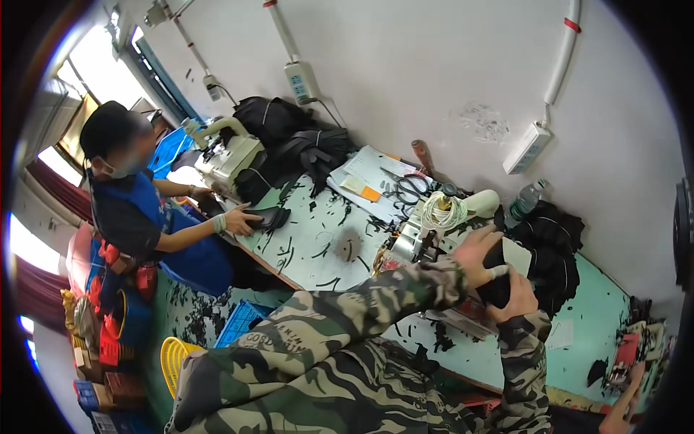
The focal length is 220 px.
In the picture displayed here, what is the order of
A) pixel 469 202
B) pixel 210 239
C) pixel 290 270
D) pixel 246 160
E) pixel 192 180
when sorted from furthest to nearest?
pixel 192 180, pixel 210 239, pixel 246 160, pixel 290 270, pixel 469 202

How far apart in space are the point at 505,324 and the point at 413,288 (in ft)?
0.606

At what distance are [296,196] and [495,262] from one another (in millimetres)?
676

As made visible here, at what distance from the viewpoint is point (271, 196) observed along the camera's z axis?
0.828 metres

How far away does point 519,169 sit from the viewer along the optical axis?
440mm

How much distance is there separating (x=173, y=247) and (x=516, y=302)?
102.5cm

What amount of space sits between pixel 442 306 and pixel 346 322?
0.508 feet

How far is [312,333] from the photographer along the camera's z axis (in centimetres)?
25.2

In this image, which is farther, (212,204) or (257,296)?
(257,296)

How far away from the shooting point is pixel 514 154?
0.414 m

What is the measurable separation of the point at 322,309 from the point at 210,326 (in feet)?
5.703

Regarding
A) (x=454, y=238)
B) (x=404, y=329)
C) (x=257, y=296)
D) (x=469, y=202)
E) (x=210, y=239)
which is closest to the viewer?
(x=469, y=202)

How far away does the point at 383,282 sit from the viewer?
36.3cm

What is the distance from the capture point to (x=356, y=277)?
0.633 meters

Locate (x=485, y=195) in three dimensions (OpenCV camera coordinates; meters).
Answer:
(0.277, -0.081, 0.401)

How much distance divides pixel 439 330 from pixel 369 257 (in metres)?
0.296

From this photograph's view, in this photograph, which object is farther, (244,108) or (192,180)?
(192,180)

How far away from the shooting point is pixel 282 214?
725 millimetres

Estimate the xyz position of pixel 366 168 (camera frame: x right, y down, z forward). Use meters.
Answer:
(0.047, -0.232, 0.753)

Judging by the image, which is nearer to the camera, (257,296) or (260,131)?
(260,131)

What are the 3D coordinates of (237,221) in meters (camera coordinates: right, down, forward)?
(-0.410, -0.046, 0.713)

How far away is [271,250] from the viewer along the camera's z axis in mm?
715

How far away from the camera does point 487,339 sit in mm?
493
